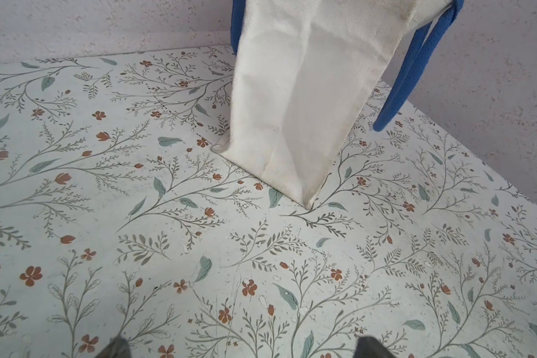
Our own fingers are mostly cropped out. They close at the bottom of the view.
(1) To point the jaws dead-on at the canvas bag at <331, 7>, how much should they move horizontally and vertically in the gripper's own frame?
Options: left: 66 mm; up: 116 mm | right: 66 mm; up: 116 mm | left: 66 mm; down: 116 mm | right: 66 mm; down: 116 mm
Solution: right: 66 mm; up: 116 mm
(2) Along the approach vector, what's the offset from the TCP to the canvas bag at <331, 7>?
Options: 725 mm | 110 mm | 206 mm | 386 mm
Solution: 206 mm
